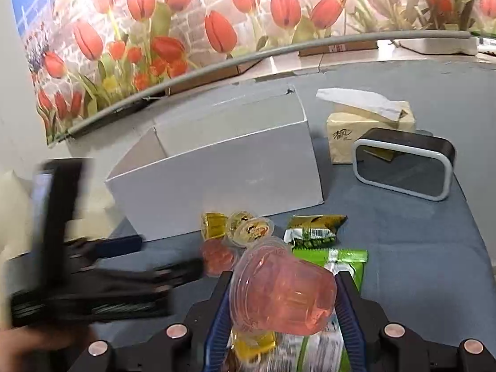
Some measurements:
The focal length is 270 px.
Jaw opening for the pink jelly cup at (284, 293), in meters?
0.043 m.
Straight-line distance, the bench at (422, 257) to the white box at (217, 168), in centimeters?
25.3 cm.
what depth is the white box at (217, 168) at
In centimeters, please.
32.0 cm.
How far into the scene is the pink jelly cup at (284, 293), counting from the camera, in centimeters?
10.0 cm.
